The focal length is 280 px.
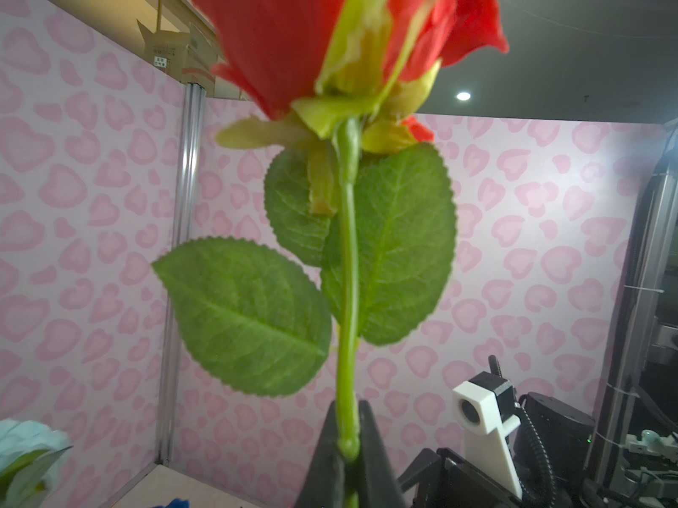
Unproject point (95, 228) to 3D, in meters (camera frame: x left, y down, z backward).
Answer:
(0.488, -0.048, -0.585)

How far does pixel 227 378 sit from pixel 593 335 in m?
0.73

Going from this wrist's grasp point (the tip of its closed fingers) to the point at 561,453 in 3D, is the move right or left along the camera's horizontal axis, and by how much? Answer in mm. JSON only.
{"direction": "right", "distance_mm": 209}

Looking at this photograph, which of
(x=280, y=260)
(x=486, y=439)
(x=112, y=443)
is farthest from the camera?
(x=112, y=443)

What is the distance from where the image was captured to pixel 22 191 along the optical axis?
478 millimetres

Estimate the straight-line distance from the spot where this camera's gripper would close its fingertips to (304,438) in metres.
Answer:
0.77

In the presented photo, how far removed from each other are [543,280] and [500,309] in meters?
0.10

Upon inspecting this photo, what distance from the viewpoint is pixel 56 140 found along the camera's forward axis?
51.0cm

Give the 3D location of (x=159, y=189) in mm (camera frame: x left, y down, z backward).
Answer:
(435, -147, -708)

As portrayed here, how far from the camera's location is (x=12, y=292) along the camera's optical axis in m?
0.48

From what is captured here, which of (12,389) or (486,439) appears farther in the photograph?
(12,389)

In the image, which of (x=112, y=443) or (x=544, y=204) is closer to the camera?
(x=544, y=204)

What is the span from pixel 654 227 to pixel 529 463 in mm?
500

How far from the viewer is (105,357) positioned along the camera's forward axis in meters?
0.64

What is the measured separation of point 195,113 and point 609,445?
1.13 m

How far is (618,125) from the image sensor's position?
0.52 meters

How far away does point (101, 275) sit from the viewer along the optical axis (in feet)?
2.00

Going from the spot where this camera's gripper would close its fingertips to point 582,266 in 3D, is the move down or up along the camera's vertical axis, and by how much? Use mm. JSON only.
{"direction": "up", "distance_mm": 28}

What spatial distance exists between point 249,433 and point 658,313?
94.1 cm

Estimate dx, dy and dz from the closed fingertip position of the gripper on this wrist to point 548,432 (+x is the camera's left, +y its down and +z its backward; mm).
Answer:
(-202, 111, -176)

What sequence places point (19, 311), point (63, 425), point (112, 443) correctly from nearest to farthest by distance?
point (19, 311) → point (63, 425) → point (112, 443)

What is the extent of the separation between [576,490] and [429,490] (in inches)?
5.78

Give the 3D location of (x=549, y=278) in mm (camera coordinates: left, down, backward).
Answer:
(-435, 48, -573)

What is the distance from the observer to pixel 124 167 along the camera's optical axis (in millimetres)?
621

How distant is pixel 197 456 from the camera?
0.82 m

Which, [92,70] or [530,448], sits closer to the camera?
[530,448]

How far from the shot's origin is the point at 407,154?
0.07 meters
